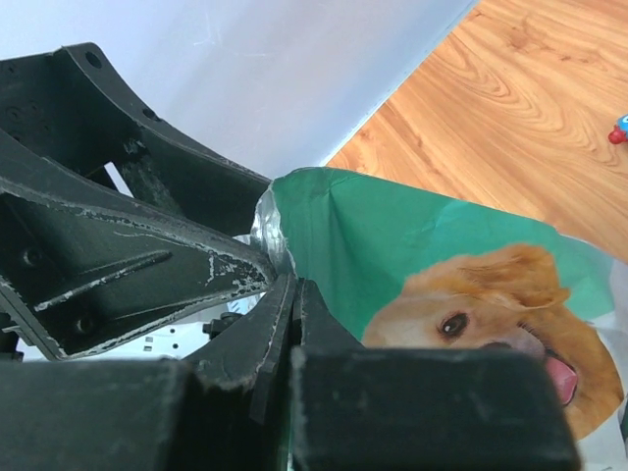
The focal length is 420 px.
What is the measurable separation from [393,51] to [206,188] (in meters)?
0.57

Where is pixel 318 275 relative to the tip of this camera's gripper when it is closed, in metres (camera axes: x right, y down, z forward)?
(0.008, -0.002, 0.009)

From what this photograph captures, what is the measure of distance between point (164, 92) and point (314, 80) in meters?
0.23

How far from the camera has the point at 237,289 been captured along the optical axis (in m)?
0.14

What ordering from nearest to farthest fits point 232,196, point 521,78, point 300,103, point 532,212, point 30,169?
point 30,169 → point 232,196 → point 532,212 → point 521,78 → point 300,103

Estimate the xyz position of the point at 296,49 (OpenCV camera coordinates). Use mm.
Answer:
(-25, -271, 610)

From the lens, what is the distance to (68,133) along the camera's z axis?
16.7 centimetres

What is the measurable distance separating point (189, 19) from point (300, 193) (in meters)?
0.48

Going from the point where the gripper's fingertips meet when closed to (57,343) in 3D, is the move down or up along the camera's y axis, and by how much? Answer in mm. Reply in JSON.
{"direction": "down", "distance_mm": 19}

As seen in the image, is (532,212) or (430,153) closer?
(532,212)

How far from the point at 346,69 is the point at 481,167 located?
0.911 feet

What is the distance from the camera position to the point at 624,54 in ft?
1.43

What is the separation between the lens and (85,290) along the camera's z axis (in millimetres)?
145

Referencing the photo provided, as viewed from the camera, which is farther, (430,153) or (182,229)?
(430,153)

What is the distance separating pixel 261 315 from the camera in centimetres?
10.3

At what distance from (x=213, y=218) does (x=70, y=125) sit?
0.223 ft

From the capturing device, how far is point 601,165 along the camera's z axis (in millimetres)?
417

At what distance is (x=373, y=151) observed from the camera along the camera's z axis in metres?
0.63

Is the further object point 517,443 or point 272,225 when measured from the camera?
point 272,225

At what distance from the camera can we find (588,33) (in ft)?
1.53

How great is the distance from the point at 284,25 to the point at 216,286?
1.758 feet

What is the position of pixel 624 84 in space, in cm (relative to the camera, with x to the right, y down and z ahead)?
(31.7, -15.4, 42.5)

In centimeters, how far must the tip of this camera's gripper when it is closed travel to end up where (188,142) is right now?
8.2

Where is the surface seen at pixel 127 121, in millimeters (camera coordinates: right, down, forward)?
(-77, -47, 172)

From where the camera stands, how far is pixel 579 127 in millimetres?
442

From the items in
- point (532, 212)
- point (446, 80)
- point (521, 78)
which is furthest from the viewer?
point (446, 80)

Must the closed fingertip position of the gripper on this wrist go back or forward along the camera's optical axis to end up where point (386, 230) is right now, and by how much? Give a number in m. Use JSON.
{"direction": "forward", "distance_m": 0.026}
